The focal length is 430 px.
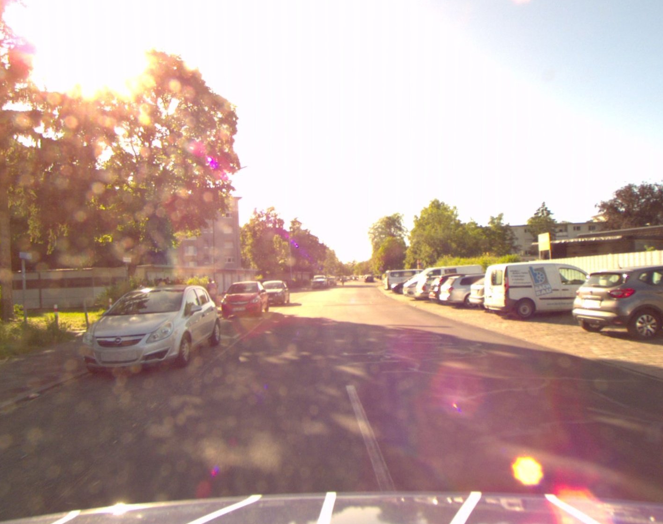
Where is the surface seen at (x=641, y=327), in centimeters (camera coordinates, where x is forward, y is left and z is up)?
(873, -638, -135)

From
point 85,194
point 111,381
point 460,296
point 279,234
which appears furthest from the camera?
point 279,234

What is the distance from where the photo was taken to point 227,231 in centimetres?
7640

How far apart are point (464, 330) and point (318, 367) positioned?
5989 millimetres

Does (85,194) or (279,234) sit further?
(279,234)

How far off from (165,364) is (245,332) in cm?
640

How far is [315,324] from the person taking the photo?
14599mm

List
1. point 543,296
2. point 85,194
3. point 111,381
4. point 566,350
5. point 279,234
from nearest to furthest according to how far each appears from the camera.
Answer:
point 111,381
point 566,350
point 543,296
point 85,194
point 279,234

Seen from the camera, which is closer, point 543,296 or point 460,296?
point 543,296

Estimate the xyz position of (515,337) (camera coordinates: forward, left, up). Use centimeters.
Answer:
(1082, -470, -194)

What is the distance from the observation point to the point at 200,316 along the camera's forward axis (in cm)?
835

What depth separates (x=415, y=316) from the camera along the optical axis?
16.7m

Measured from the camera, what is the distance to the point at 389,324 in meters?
14.0

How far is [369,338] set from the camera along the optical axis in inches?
435

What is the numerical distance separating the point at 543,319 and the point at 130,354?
1261cm

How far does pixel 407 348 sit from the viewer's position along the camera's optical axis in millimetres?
9486

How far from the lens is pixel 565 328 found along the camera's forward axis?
11.7 m

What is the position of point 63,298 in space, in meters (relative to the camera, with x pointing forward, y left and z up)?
(24.43, 15.33, -2.15)

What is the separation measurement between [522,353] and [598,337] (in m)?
2.99

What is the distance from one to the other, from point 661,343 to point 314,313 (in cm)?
1233

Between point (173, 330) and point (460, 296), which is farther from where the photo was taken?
point (460, 296)

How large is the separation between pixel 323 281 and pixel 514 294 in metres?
44.9

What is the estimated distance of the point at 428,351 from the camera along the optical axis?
907cm
